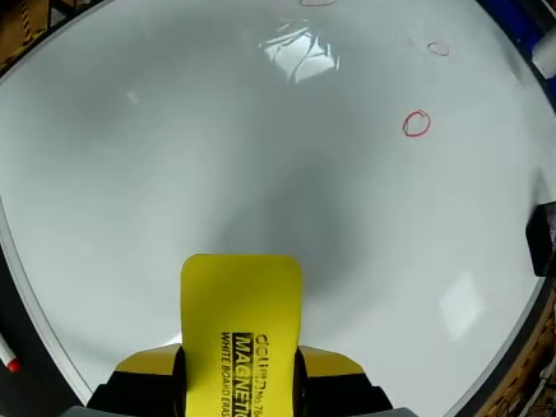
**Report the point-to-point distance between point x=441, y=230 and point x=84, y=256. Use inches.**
10.9

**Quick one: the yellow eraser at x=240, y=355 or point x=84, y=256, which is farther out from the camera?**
point x=84, y=256

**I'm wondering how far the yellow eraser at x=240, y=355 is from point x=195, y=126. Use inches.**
6.0

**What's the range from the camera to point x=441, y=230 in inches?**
7.7

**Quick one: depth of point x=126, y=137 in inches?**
6.7

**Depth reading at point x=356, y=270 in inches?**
7.0

